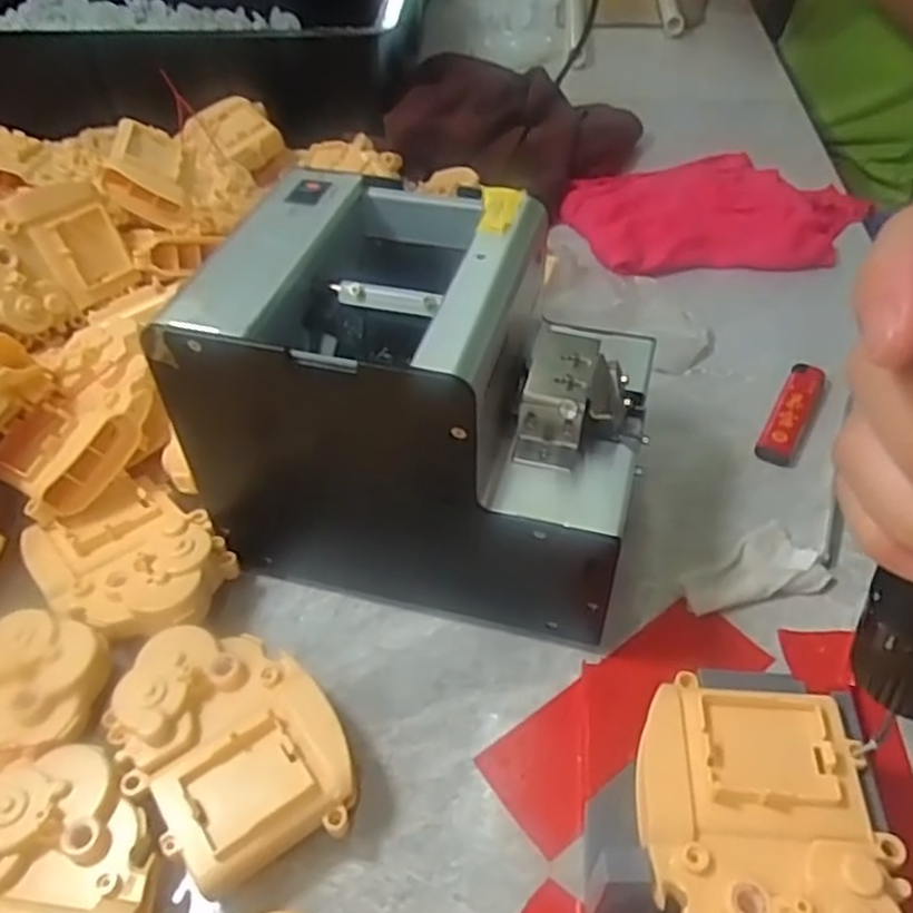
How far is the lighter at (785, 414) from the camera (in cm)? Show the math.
Edge pixels: (814, 366), (770, 463)
Actual span ≈ 6.0 cm
Span in pixels = √((814 − 770)² + (463 − 366)²) = 107 px
Focal length ≈ 780 px
Distance = focal length × actual span / span in pixels = 780 × 6.0 / 107 = 43.7 cm
